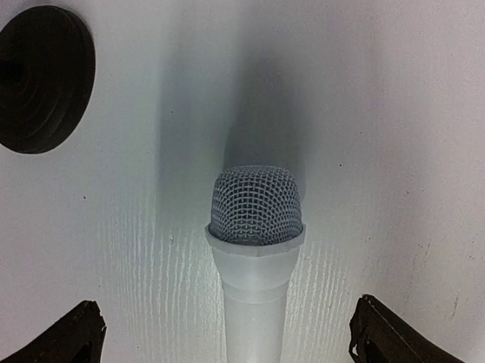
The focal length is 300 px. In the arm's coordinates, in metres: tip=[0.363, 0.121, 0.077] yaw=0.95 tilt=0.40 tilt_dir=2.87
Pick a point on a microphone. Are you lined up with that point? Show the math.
Microphone: pixel (255, 229)
Where the gripper would land: (237, 277)
Offset right in the picture ≈ 0.008 m
Offset up in the picture ≈ 0.024 m
Picture right, in the arm's axes = (cos(yaw), sin(yaw)) = (cos(0.95), sin(0.95)) = (0.582, 0.813)
Picture up, in the arm's axes = (-sin(yaw), cos(yaw)) = (-0.813, 0.582)
Move = offset right × picture right + offset up × picture up = 0.008 × (0.582, 0.813) + 0.024 × (-0.813, 0.582) = (-0.015, 0.020) m
Goal = tip + move = (0.363, 0.121) + (-0.015, 0.020) = (0.348, 0.141) m
Distance to move = √((-0.015)² + 0.020²) = 0.025 m
Lined up (within 0.02 m)? 0.025 ≥ 0.02, so no
